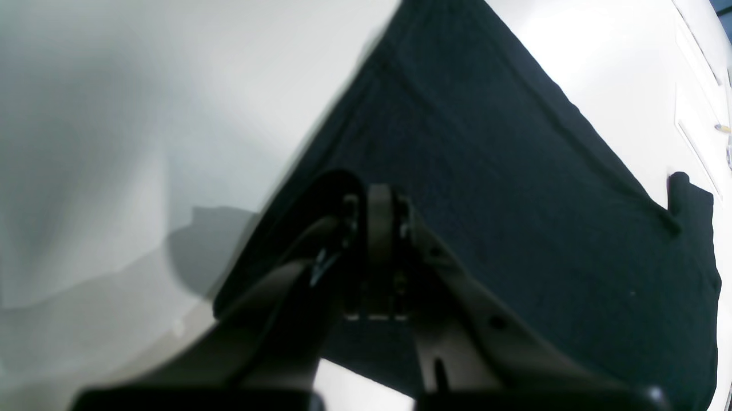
Please determine how far apart the dark cloth at pixel (x=514, y=170) and pixel (x=397, y=327) are.
Answer:
about 168 mm
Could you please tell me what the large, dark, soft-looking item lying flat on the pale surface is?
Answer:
It appears to be a piece of clothing, most likely a shirt.
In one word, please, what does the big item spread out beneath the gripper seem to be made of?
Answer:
Fabric
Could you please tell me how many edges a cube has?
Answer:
Twelve edges
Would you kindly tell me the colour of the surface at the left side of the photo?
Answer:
The surface there is a pale greyish white.
how much further is pixel (x=550, y=243) than pixel (x=261, y=299) from the cam
Answer:
about 207 mm
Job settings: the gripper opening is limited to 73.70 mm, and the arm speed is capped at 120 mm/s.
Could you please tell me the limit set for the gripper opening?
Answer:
The gripper opening is limited to 73.70 mm.
How far from the camera would you say the dark cloth at pixel (x=514, y=170) is?
Answer:
about 268 mm
